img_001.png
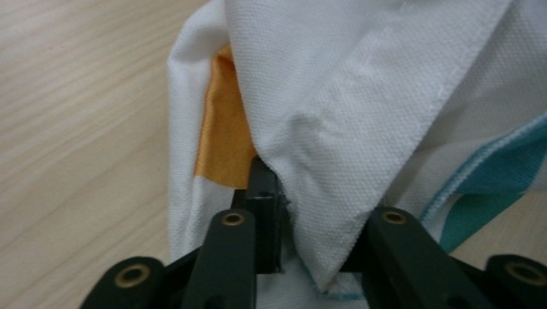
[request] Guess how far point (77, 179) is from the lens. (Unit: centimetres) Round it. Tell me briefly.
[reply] 12 cm.
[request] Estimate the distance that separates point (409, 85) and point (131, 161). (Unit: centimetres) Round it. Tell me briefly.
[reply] Around 12 cm, point to point.
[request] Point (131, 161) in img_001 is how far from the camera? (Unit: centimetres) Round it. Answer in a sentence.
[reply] I'd say 13 cm.
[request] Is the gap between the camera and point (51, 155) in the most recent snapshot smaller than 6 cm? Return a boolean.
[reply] false
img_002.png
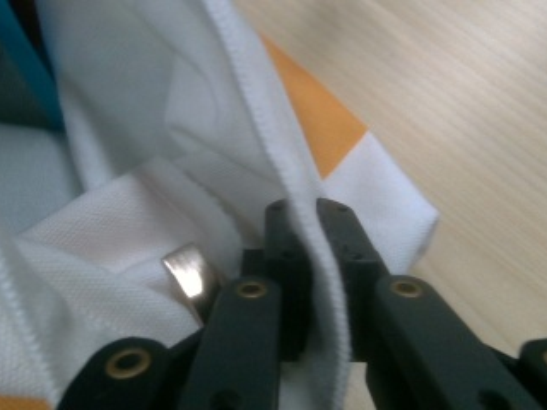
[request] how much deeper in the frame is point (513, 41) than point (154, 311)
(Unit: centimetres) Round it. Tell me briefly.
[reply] Approximately 10 cm.
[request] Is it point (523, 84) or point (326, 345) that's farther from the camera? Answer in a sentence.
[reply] Point (523, 84) is the farther one.
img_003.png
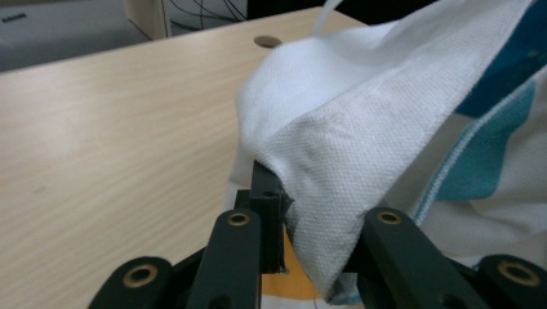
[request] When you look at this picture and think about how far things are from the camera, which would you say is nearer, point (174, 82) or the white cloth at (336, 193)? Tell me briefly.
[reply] Looks like the white cloth at (336, 193).
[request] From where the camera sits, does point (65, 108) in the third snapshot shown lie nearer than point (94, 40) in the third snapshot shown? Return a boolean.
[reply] true
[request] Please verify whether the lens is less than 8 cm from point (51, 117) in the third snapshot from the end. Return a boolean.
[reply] false
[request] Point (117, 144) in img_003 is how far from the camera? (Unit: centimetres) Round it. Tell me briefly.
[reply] 28 cm from the camera.
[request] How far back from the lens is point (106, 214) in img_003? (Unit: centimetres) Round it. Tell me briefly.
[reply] Roughly 22 cm.
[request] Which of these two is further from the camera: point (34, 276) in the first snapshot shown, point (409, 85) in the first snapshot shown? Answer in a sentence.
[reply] It's point (34, 276) in the first snapshot shown.
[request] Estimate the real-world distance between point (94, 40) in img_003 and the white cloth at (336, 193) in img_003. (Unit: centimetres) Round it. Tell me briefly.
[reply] Around 215 cm, point to point.
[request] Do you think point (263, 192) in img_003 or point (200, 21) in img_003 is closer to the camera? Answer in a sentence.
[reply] Point (263, 192) in img_003 is nearer.
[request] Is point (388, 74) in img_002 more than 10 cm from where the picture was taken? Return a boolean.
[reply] true
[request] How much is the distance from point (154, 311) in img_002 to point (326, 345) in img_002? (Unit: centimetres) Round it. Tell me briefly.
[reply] 5 cm or so.
